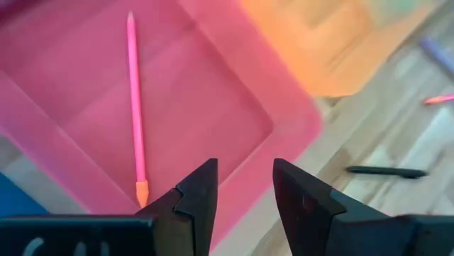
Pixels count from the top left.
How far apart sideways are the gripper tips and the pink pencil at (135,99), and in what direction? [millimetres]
Approximately 101 mm left.
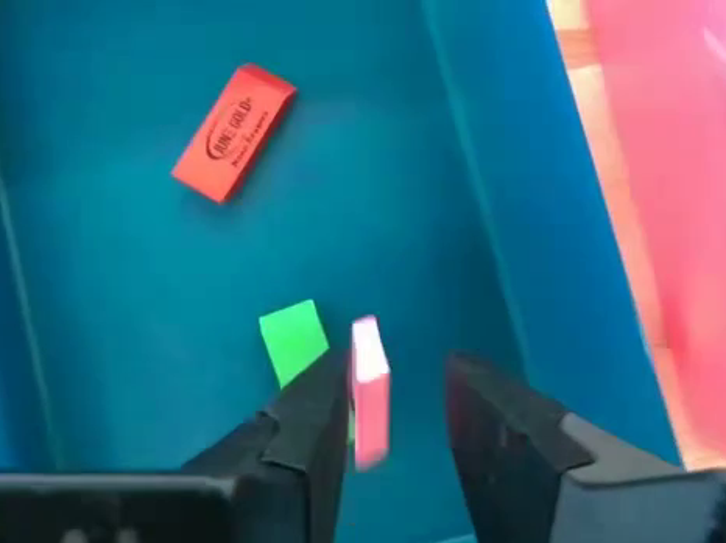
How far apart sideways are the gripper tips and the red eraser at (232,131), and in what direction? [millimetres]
Approximately 54 mm left.
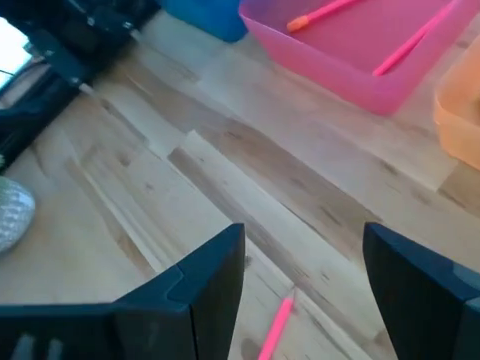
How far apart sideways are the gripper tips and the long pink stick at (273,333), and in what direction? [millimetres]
Approximately 14 mm left.
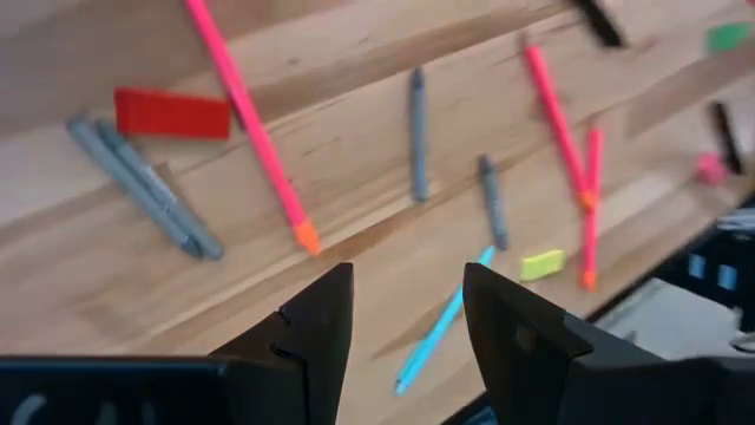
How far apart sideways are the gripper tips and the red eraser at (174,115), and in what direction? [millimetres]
Approximately 113 mm left.
